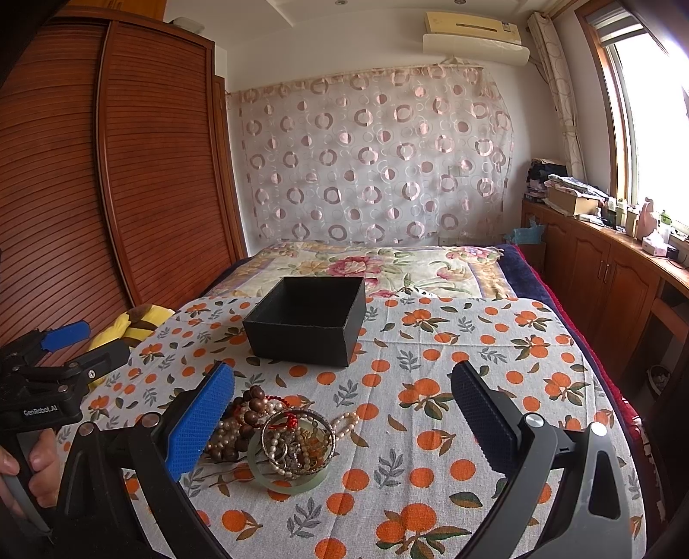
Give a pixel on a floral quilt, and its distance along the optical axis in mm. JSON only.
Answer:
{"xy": [366, 267], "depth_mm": 1261}

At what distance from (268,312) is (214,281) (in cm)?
104.3

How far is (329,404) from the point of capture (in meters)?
0.246

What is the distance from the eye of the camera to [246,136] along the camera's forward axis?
202.1cm

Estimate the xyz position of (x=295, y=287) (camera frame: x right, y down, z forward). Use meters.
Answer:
(-0.075, 0.013, 0.403)

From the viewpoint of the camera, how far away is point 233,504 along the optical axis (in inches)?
5.58

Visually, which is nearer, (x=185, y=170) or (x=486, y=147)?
(x=185, y=170)

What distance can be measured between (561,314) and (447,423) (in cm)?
86.5

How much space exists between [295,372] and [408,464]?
0.167m

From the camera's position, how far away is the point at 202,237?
1166mm

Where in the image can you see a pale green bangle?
[276, 485]

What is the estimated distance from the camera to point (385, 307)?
402 mm

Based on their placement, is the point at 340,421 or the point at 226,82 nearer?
the point at 340,421

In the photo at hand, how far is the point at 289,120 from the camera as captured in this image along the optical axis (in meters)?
1.919

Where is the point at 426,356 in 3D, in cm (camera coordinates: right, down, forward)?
(9.7, 9.0, 29.4)

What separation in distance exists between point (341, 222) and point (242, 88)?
1609mm

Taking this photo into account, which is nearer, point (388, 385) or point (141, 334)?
point (388, 385)

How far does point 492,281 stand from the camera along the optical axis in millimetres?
1018

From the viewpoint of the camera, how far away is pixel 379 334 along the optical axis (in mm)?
342
